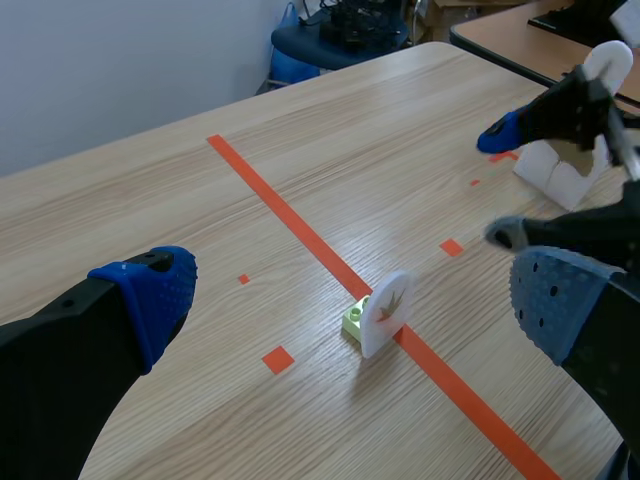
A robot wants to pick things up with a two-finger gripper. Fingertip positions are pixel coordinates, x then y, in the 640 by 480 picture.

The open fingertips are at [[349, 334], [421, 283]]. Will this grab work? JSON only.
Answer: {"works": true}

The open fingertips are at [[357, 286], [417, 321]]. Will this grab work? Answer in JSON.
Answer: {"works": true}

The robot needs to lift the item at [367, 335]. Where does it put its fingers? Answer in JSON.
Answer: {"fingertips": [[348, 335], [421, 281]]}

